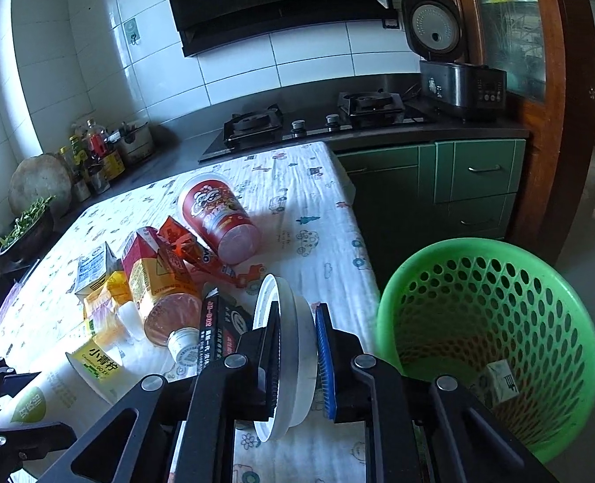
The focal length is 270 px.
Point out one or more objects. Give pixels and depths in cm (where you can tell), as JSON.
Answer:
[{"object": "white plastic cup lid", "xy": [292, 365], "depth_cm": 10.6}, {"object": "green perforated basket", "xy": [560, 317]}]

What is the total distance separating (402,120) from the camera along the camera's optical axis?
74.8cm

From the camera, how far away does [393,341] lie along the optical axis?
20.1 cm

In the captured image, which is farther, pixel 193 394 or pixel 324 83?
pixel 324 83

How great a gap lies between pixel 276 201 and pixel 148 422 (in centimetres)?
39.7

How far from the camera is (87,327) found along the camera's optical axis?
0.200 m

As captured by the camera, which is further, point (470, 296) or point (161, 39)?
point (161, 39)

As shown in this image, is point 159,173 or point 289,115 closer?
point 159,173

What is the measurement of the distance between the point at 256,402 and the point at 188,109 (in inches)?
51.78

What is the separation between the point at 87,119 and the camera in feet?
3.065

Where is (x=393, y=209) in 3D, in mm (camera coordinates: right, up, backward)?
(302, 100, -813)

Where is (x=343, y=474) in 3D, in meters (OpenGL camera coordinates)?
(0.031, -0.154, -0.127)

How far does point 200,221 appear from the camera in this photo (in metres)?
0.312

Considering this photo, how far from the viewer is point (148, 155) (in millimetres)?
1049

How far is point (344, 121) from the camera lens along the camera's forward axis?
0.815 meters

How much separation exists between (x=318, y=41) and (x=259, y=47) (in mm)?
252

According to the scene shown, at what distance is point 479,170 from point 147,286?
3.032 ft

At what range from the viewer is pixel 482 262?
0.290 metres
